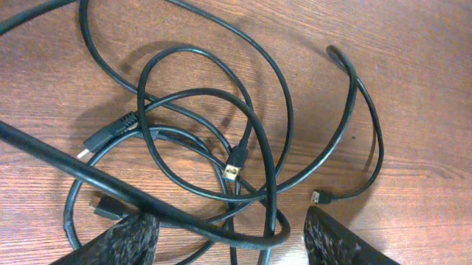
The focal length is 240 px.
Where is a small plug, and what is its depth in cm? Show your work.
Location: (238, 155)
Endpoints: (227, 179), (243, 148)
Size in pixels = √((243 − 227)² + (179 − 148)²) = 35 px
True size ≈ 3.4 cm
Depth = focal length × true size ÷ size in pixels = 240 × 3.4 ÷ 35 = 23.3 cm
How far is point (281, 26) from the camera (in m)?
0.285
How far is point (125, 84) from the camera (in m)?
0.207
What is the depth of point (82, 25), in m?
0.199
